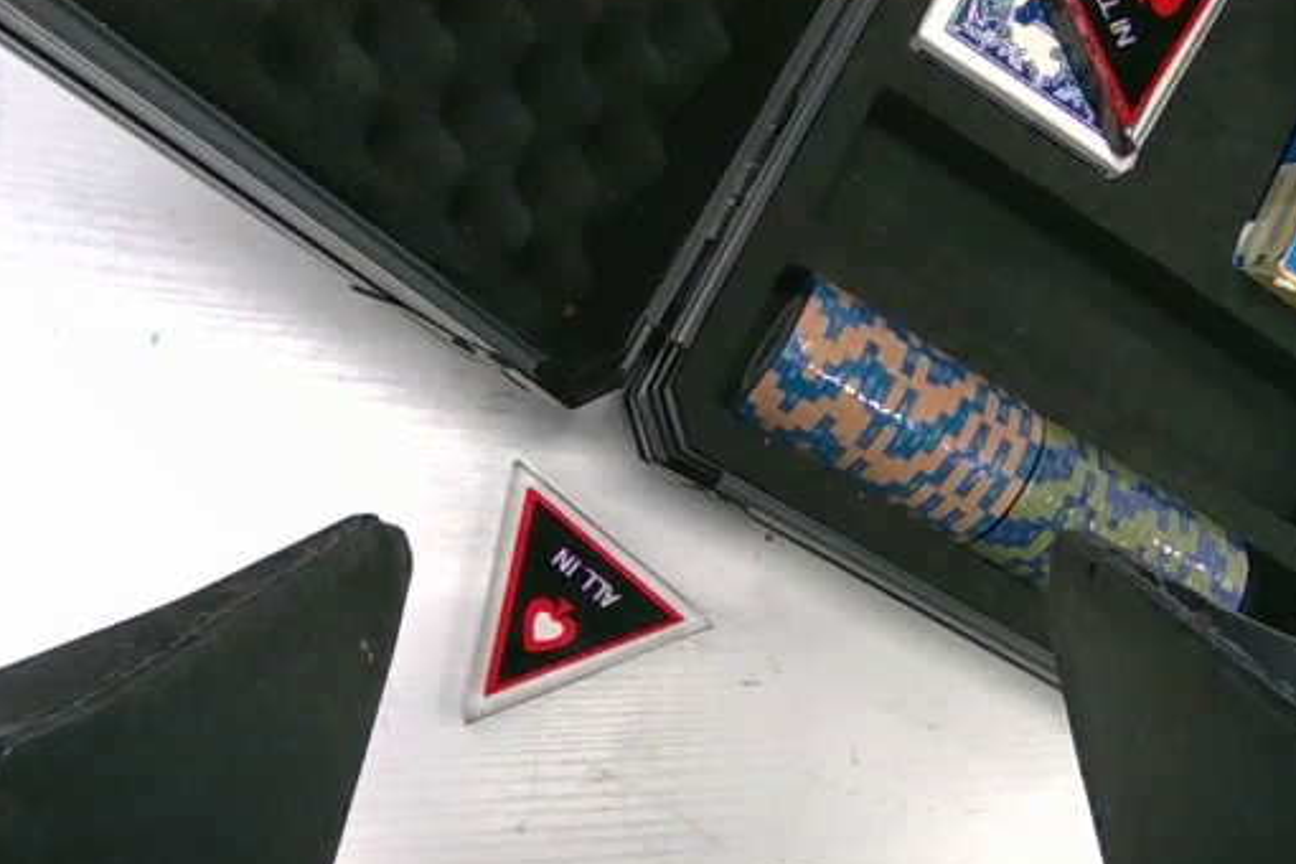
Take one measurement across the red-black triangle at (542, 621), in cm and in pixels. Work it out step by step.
Physical span ≈ 5.0 cm
Edge pixels: (481, 688), (611, 548)
Span in the image = √((611 - 481)² + (688 - 548)²) = 191 px
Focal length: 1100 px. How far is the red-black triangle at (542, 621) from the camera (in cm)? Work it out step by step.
Distance = focal length × physical span / span in the image = 1100 × 5.0 / 191 = 28.8 cm
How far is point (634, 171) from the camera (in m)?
0.256
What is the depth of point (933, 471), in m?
0.260
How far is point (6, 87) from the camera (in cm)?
27.2
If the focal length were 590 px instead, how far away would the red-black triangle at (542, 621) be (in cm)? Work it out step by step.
Distance = focal length × physical span / span in the image = 590 × 5.0 / 191 = 15.4 cm
